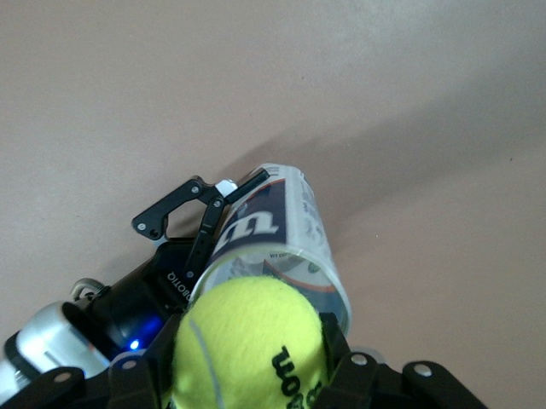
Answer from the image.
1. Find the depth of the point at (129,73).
0.314 m
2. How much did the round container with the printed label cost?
I can't tell what the container cost from the photo.
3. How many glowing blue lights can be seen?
There is one glowing blue light.
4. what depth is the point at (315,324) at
0.128 m
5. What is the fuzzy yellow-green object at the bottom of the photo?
A tennis ball.
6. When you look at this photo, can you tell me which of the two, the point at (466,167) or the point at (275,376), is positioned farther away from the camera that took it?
The point at (466,167)
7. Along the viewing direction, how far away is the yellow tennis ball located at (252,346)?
0.112 m
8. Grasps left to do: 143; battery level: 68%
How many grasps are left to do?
There are 143 grasps left to do.
